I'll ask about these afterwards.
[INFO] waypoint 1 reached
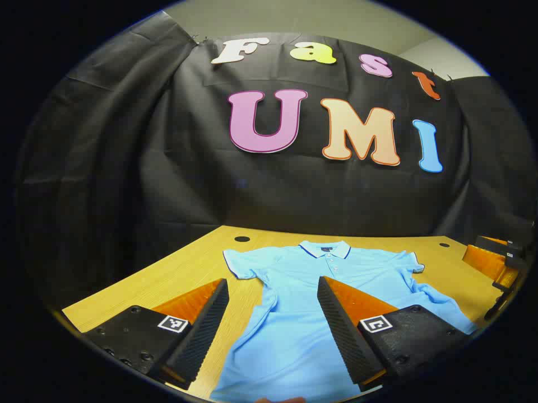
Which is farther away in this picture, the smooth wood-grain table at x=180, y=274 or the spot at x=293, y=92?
Looks like the spot at x=293, y=92.
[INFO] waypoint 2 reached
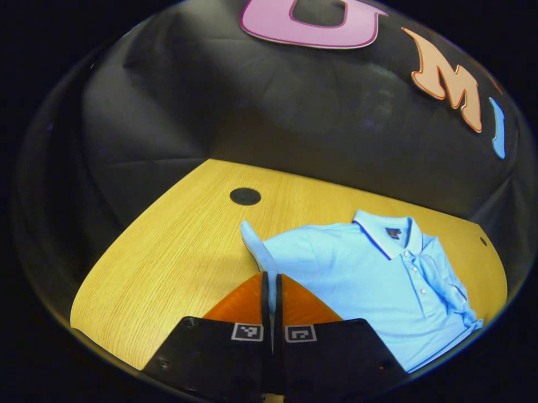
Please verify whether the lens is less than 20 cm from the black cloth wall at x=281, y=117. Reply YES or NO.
NO
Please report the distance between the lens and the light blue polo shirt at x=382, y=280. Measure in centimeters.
Maybe 18.4 cm.
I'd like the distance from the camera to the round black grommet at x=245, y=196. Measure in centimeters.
Maybe 29.7 cm.
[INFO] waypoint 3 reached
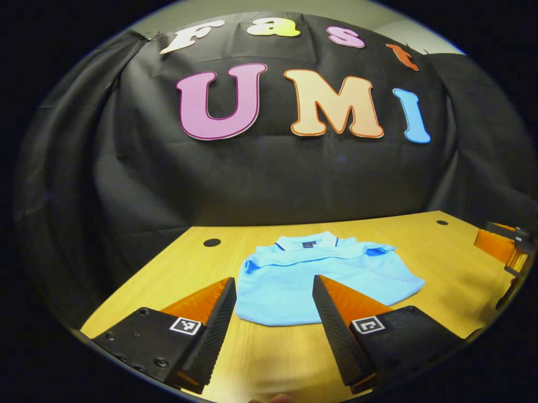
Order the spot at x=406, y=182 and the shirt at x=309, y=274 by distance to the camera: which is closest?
It's the shirt at x=309, y=274.
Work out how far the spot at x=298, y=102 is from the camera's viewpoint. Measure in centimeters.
The depth is 47.9 cm.
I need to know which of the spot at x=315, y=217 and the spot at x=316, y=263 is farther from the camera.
the spot at x=315, y=217
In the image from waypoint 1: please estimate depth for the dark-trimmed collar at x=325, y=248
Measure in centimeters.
That's 52.7 cm.
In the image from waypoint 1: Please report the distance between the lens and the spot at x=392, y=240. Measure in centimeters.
Somewhere near 56.0 cm.
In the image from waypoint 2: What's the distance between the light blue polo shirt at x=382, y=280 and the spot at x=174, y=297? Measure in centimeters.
It's about 25.0 cm.
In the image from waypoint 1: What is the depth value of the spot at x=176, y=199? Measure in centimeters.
68.6 cm.
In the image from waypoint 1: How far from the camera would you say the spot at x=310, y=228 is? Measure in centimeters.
Around 66.5 cm.
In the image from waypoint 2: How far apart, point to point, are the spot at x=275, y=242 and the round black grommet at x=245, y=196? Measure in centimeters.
Roughly 11.2 cm.
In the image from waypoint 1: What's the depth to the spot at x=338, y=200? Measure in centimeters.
Around 62.9 cm.
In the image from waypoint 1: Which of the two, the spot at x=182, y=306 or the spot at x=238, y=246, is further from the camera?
The spot at x=238, y=246 is more distant.
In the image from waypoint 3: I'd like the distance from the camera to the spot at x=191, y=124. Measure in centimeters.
The spot at x=191, y=124 sits about 49.6 cm away.
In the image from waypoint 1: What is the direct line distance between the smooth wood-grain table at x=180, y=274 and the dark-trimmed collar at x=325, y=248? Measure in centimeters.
42.1 cm
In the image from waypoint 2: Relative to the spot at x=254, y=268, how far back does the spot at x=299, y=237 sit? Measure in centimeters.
About 5.5 cm further away.
